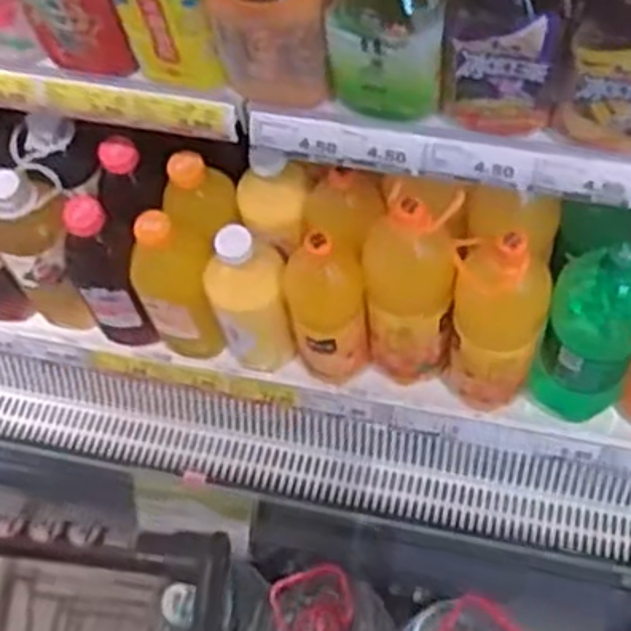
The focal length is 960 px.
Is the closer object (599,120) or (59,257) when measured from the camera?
(599,120)

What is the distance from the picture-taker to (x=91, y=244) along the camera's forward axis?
1053 millimetres

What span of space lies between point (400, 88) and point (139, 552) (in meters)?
0.42

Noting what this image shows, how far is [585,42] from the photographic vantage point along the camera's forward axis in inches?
27.69

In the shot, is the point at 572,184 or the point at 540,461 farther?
the point at 540,461

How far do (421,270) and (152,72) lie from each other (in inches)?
12.32

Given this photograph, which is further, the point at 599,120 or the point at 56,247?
the point at 56,247

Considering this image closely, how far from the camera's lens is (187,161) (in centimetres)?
104.4

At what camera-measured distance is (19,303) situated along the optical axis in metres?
1.23

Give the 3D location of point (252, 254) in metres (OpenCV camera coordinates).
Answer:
(-0.067, -0.067, 1.034)

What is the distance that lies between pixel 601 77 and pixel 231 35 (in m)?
0.30

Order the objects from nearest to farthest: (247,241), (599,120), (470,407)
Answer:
(599,120), (247,241), (470,407)

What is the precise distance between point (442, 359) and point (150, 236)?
1.157 ft

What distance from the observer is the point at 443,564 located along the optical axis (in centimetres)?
136.4

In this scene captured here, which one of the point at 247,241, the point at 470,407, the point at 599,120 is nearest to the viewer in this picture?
the point at 599,120

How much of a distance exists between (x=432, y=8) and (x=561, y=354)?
0.41 m

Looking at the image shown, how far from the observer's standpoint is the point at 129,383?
125.9cm

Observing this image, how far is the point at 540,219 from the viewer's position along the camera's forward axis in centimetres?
93.4

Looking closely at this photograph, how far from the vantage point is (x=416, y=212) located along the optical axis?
0.91 metres

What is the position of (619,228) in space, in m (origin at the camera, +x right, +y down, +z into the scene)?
(0.315, -0.091, 0.981)

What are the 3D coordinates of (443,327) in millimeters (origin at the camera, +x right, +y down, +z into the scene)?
(141, 12, 1052)

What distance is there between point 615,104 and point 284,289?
409mm

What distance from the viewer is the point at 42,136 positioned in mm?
1066
